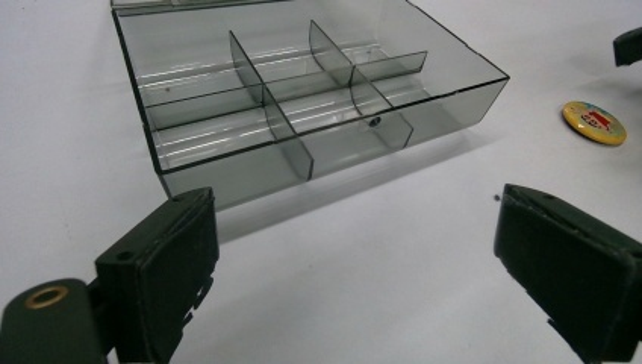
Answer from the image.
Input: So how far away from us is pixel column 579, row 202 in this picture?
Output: Close to 18.8 centimeters.
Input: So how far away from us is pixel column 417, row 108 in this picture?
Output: Close to 15.6 centimeters.
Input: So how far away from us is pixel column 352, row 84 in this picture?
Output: Close to 20.6 centimeters.
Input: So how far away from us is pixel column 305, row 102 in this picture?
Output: Close to 20.3 centimeters.
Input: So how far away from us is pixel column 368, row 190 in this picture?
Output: Close to 17.7 centimeters.
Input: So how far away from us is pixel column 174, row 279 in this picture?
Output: Close to 6.9 centimeters.
